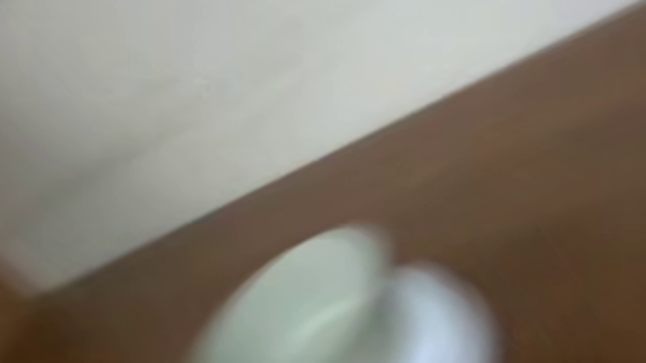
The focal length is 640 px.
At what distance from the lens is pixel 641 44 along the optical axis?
0.483 m

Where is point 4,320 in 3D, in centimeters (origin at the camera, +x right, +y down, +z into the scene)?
(-51.5, 22.7, 103.9)

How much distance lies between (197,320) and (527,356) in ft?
1.234

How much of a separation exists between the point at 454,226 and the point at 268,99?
0.341 m

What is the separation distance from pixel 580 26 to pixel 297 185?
33.6 cm

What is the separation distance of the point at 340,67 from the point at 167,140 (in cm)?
26.6

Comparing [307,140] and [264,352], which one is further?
[307,140]

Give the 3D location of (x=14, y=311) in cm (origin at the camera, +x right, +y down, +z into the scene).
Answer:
(-50.7, 21.4, 105.5)

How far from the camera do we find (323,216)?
61.6cm

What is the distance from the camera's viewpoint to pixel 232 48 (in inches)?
27.74

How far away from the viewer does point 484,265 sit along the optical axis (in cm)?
39.9

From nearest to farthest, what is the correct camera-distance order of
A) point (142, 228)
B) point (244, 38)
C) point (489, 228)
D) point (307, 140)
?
point (489, 228) < point (244, 38) < point (307, 140) < point (142, 228)

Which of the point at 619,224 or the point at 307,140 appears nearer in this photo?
the point at 619,224

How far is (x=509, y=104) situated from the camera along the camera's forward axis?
0.544 metres

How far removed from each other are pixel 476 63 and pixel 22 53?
55.6 cm

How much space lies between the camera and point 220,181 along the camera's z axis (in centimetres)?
83.2

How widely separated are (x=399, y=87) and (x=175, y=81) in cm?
26.9

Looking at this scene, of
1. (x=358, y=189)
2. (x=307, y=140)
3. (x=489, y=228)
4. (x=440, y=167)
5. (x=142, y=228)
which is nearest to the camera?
(x=489, y=228)

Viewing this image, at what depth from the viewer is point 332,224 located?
23.02 inches

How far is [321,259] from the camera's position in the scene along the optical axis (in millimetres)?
380

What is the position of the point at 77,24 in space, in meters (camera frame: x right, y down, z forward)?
(-0.284, -0.182, 0.752)

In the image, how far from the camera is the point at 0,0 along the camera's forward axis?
0.769 metres

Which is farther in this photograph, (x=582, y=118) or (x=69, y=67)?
(x=69, y=67)
